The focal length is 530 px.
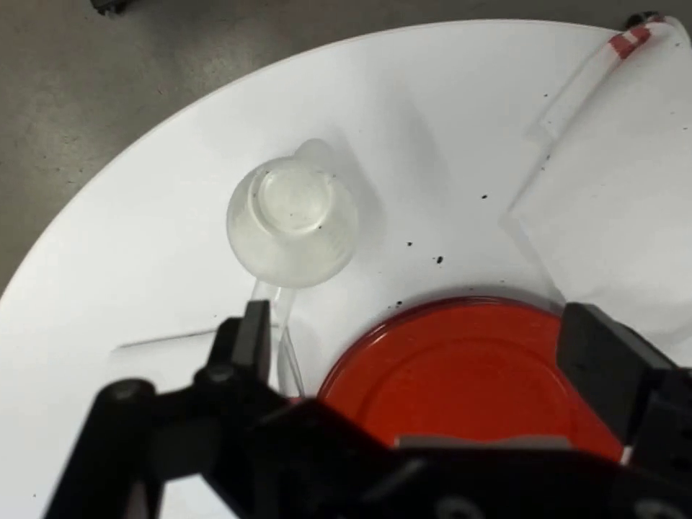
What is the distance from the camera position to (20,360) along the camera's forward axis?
1.379ft

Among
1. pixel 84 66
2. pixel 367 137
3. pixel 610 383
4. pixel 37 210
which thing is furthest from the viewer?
pixel 37 210

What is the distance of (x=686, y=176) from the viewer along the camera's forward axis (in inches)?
14.98

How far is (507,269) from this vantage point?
16.61 inches

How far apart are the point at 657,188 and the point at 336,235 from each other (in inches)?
9.17

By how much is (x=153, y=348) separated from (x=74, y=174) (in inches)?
32.38

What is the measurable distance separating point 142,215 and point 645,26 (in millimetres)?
372

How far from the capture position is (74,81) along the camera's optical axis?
103.1 cm

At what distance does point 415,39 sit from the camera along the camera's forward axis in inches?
14.60

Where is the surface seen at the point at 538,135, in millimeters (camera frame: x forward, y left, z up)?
(394, -139, 90)

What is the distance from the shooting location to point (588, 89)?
380 millimetres

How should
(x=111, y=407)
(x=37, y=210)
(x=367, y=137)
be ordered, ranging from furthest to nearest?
(x=37, y=210) > (x=367, y=137) > (x=111, y=407)

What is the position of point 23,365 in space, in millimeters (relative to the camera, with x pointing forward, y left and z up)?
(422, 267, -87)

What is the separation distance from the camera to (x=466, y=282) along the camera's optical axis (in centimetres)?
42.3

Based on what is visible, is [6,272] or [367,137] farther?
[6,272]

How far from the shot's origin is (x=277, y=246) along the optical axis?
1.056 ft

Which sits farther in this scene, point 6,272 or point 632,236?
point 6,272

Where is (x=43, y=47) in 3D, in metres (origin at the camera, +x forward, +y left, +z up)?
(1.008, 0.596, 0.419)

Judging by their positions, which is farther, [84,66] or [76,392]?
[84,66]

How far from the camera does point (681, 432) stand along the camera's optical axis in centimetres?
9.4

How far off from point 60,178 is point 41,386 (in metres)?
0.791

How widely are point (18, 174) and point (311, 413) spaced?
120.8cm

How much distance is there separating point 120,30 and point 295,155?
833 mm
